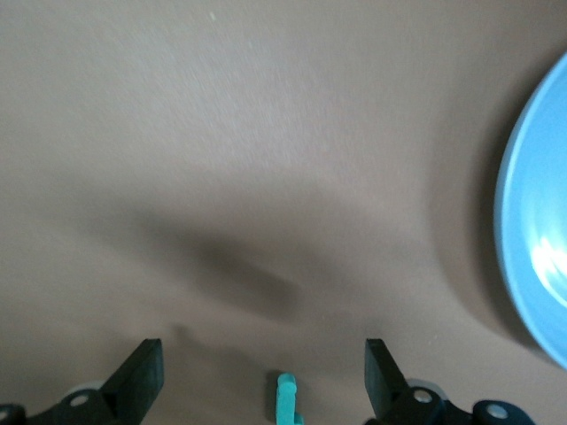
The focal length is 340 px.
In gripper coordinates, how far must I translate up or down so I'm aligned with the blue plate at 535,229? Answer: up 5.4 centimeters
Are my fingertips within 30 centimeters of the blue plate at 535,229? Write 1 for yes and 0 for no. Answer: 1
